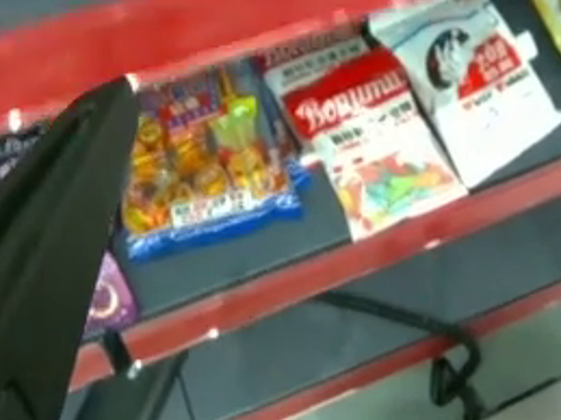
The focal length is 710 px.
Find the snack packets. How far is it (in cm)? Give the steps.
Location: (395, 137)
Endpoints: (333, 69), (410, 217)
Span in pixels = √((410 − 333)² + (217 − 69)²) = 167 px
Actual span ≈ 16.5 cm
Distance from the camera = focal length × actual span ÷ span in pixels = 710 × 16.5 ÷ 167 = 70.1 cm
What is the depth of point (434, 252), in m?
1.093
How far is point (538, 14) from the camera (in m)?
0.818
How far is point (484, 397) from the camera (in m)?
1.079
